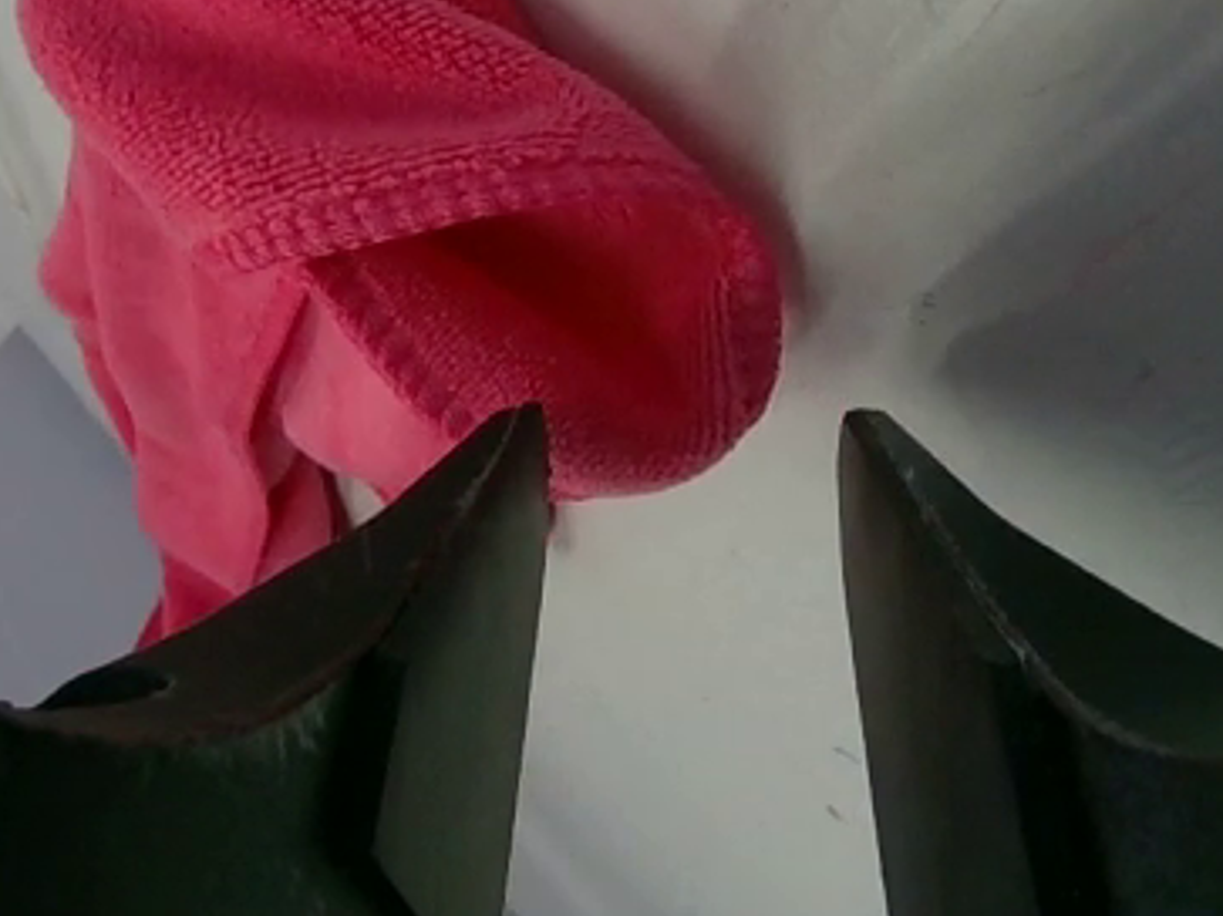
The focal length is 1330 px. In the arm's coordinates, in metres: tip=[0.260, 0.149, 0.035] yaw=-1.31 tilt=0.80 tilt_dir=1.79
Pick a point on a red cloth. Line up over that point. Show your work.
Red cloth: pixel (358, 227)
Spot straight below the gripper: (768, 381)
Gap right in the image ≈ -0.035 m
Gap up in the image ≈ 0.021 m
Image right, in the arm's axes = (cos(yaw), sin(yaw)) = (cos(-1.31), sin(-1.31)) = (0.258, -0.966)
Image up, in the arm's axes = (-sin(yaw), cos(yaw)) = (0.966, 0.258)
Move = gap right × image right + gap up × image up = -0.035 × (0.258, -0.966) + 0.021 × (0.966, 0.258) = (0.011, 0.039) m
New position = tip + move = (0.260, 0.149) + (0.011, 0.039) = (0.271, 0.188) m
Length of the move = √(0.011² + 0.039²) = 0.041 m
Lined up before moving (within 0.02 m)? 0.041 ≥ 0.02, so no
